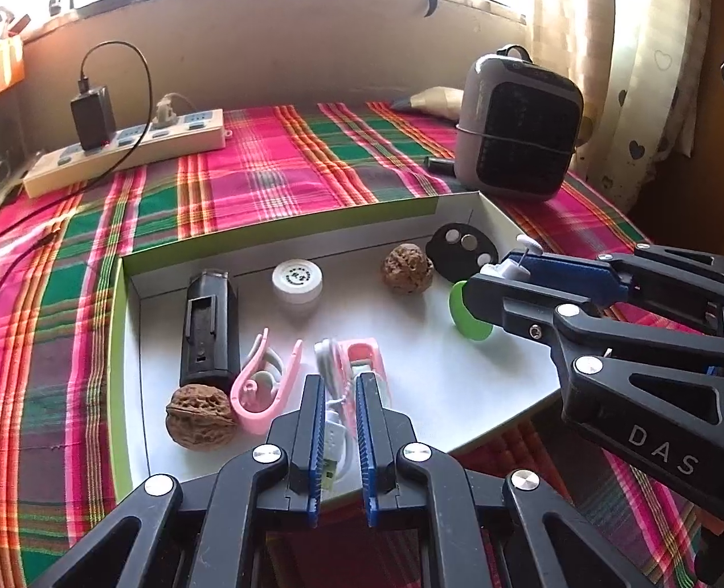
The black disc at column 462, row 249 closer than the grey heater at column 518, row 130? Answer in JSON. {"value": true}
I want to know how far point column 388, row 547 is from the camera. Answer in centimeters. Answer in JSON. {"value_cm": 11.4}
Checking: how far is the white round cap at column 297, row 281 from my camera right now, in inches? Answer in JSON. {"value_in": 7.1}
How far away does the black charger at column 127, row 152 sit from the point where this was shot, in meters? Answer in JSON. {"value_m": 0.279}
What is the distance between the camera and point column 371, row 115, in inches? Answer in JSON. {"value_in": 17.3}
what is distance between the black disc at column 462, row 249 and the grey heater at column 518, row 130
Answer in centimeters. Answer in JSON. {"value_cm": 13.7}
